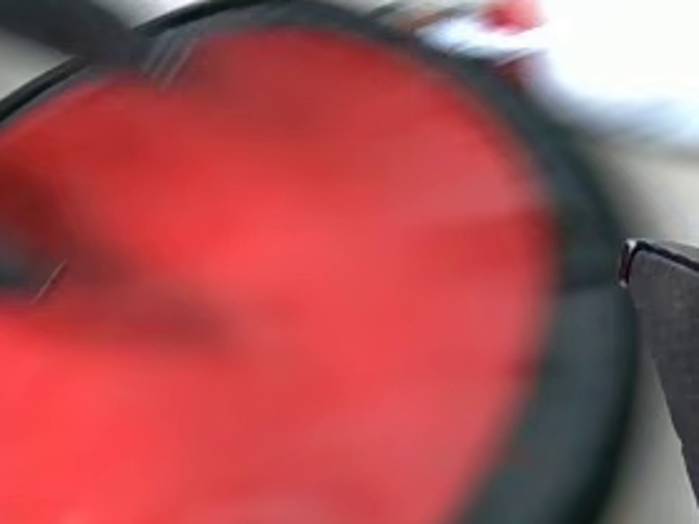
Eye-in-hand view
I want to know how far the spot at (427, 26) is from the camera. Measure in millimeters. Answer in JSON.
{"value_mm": 251}

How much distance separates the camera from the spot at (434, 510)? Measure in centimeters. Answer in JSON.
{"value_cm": 18.9}

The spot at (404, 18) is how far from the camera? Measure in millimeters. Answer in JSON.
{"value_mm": 251}

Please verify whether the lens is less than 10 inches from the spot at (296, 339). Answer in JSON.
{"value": true}

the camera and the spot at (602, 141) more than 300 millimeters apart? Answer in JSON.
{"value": false}

